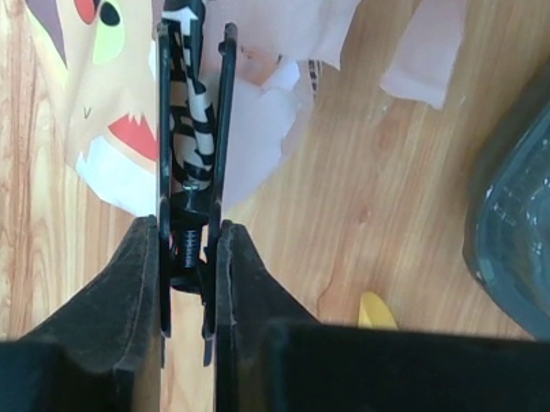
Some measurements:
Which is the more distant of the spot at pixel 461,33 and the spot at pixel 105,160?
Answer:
spot at pixel 461,33
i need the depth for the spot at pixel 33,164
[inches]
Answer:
12.5
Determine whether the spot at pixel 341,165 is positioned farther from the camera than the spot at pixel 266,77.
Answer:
yes
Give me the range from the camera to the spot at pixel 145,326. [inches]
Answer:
3.5
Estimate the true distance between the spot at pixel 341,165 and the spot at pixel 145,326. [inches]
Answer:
10.0
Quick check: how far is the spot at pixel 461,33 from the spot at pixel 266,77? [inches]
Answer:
7.2
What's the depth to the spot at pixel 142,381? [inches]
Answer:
3.3
